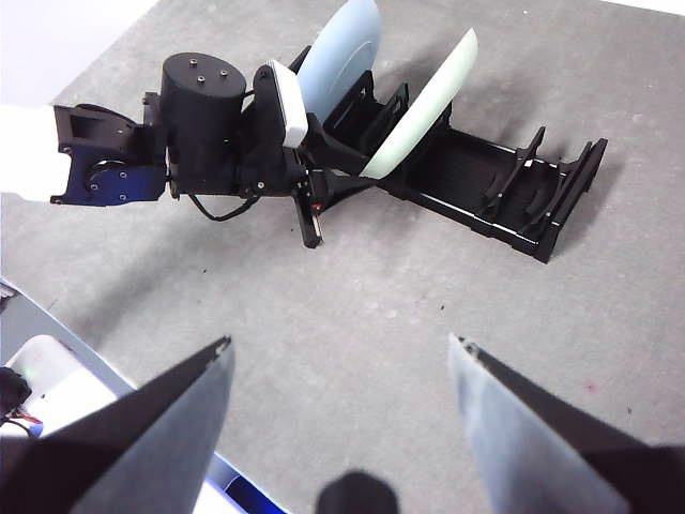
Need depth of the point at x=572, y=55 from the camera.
65.4 centimetres

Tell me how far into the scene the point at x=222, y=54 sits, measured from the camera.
80.3 centimetres

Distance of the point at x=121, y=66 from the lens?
84.0 centimetres

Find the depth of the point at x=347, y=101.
60.3 centimetres

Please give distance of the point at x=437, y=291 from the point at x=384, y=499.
21.5 centimetres

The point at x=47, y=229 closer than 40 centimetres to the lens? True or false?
false

